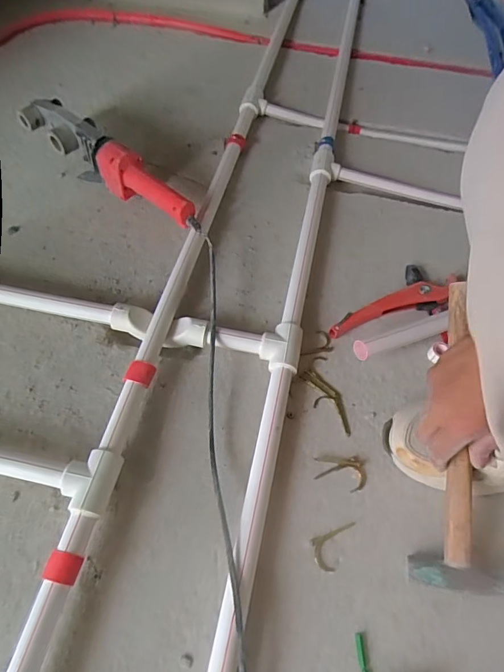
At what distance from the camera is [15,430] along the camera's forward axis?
0.52m

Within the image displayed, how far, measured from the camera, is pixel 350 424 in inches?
21.36

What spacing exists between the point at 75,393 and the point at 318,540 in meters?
0.33

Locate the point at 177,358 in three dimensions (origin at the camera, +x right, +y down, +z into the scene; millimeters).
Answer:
(-100, 30, 596)

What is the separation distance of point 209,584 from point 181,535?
0.181ft

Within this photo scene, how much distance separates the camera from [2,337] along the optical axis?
0.58 meters

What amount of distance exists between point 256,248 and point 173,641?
1.672ft

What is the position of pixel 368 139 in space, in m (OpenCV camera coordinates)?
(0.225, -0.380, 0.852)

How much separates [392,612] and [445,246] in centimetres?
53.6

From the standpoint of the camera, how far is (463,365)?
0.42 meters

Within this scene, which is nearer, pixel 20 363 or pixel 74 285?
pixel 20 363

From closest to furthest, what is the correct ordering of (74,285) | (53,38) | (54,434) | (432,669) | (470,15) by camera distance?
(432,669)
(54,434)
(74,285)
(53,38)
(470,15)

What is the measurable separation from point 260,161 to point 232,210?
0.14 meters

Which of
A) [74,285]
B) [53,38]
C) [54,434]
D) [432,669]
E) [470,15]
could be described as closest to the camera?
[432,669]

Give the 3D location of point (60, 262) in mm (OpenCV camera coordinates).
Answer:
(-286, -110, 659)

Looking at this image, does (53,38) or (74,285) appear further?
(53,38)

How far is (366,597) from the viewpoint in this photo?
0.44 m

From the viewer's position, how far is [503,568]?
1.521 feet

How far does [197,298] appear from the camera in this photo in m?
0.63

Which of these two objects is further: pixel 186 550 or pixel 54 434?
pixel 54 434

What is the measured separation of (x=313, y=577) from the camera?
1.475 ft

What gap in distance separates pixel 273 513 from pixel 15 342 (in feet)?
1.30

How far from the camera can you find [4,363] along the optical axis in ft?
1.86
